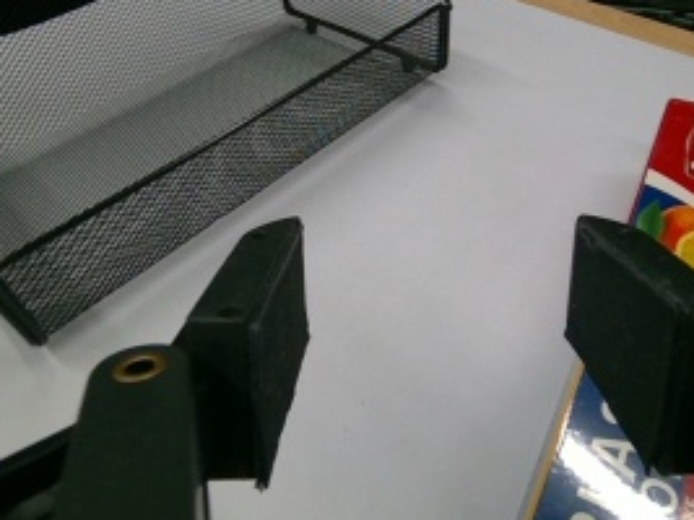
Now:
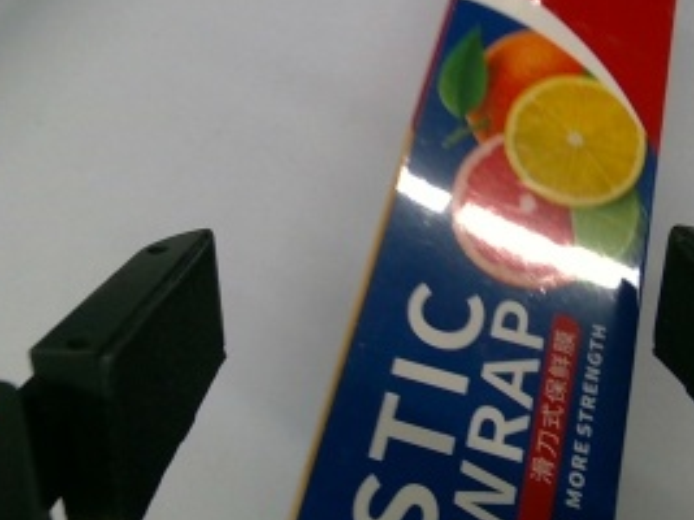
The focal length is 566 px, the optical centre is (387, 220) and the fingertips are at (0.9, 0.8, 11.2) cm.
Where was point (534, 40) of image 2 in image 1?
[690, 210]
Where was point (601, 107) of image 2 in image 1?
out of view
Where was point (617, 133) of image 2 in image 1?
out of view
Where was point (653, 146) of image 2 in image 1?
out of view
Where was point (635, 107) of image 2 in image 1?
out of view
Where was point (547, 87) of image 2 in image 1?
out of view
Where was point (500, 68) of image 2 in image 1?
[671, 221]
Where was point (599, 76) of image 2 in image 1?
out of view
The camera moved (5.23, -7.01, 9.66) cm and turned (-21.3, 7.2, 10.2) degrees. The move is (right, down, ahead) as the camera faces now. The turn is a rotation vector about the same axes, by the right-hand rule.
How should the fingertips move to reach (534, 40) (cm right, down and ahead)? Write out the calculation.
In image 1: (690, 210)
Lens distortion: small
Without the rotation = (690, 210) rotated by (21.3, -7.2, -10.2) degrees = (601, -56)
Parallax in y = -56 - 40 = -96 px
Pixels from centre = -56 - 220 = -276 px
Depth = (focal length * move down - pixels from centre * move ahead) / parallax = (566 * (-7.01) - (-276) * 9.66) / (-96) = (-3967.66 - (-2666.16)) / (-96) = -1301.5 / (-96) = 13.6 cm
Right of the camera = (x - centre x) * depth / focal length = (534 - 387) * 13.6 / 566 = 3.5 cm
Down from the camera = (y - centre y) * depth / focal length = (40 - 220) * 13.6 / 566 = -4.3 cm
Offset = (right, down, depth) - fingertips = (3.5, -4.3, 13.6) - (0.9, 0.8, 11.2) = (2.6, -5.1, 2.4) cm
Between the fingers? no
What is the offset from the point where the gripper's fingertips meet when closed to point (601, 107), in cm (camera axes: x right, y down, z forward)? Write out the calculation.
In image 1: out of view, so can't triangulate
Depth: about 12.2 cm
Right of the camera = (x - centre x) * depth / focal length = (601 - 387) * 12.2 / 566 = 4.6 cm
Down from the camera = (y - centre y) * depth / focal length = (107 - 220) * 12.2 / 566 = -2.4 cm
Offset = (right, down, depth) - fingertips = (4.6, -2.4, 12.2) - (0.9, 0.8, 11.2) = (3.7, -3.2, 1.0) cm
Between the fingers? no
